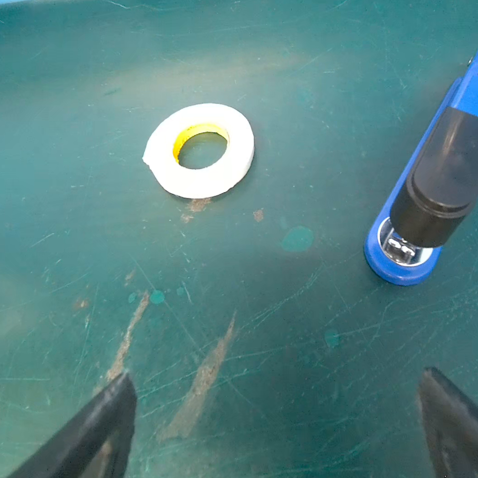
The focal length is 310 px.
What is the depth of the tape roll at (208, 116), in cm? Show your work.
True size ≈ 7.1 cm
Edge pixels: (158, 181), (246, 119)
Size in the image = sqrt((246 - 158)^2 + (181 - 119)^2) = 108 px
Depth = focal length * true size / size in the image = 310 * 7.1 / 108 = 20.4 cm
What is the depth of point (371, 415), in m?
0.139
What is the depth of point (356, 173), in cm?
19.8
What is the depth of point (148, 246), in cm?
18.7
